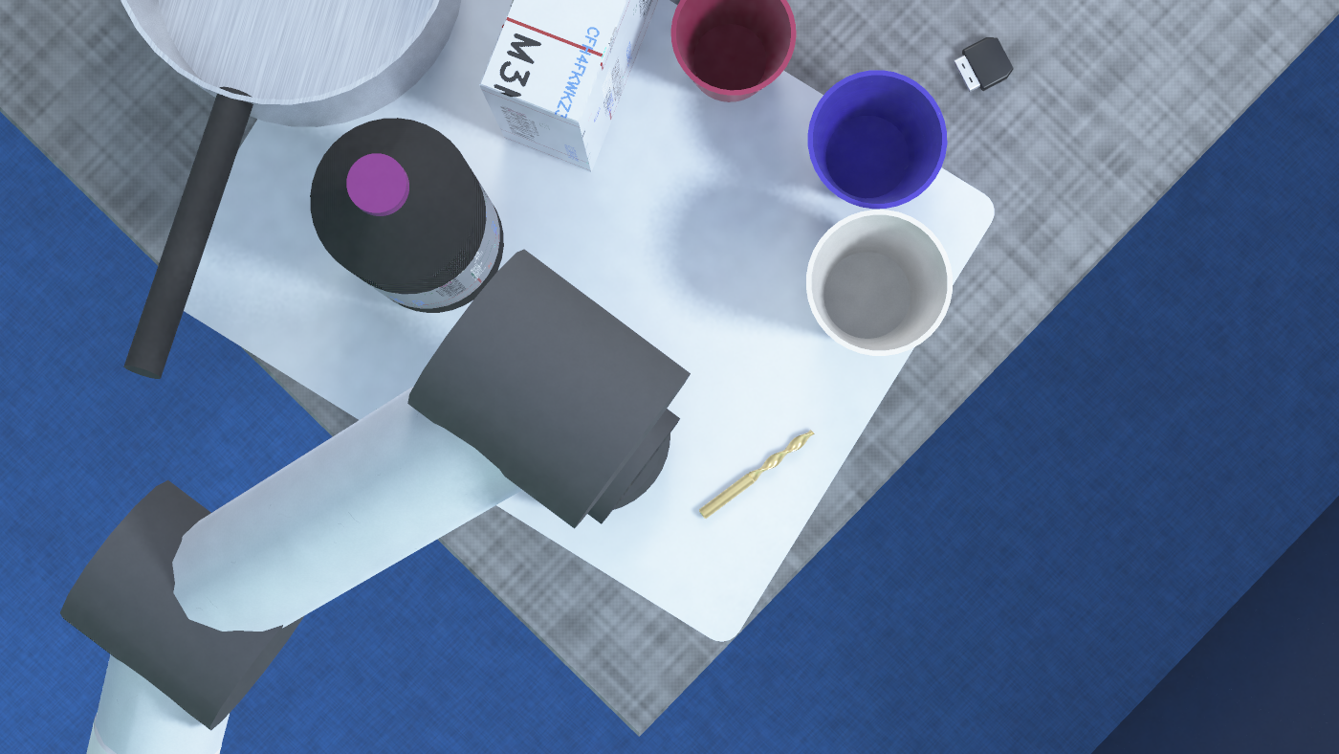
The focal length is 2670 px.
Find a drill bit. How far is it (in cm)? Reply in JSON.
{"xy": [752, 476], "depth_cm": 163.2}
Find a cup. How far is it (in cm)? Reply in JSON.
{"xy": [877, 139], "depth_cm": 164.2}
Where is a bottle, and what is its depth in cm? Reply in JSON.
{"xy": [406, 215], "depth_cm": 136.2}
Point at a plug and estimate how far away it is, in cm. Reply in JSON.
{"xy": [983, 64], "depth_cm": 163.9}
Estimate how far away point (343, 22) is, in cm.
164.6
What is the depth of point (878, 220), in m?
1.556
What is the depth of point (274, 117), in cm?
160.3
